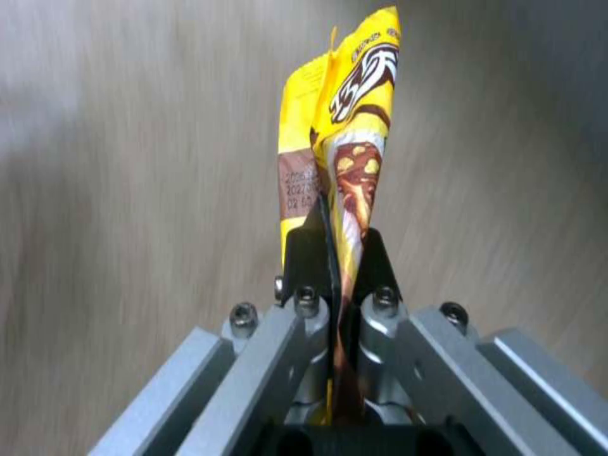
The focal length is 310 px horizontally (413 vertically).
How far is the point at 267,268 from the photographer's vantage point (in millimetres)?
287

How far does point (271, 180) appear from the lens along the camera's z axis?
0.33 m
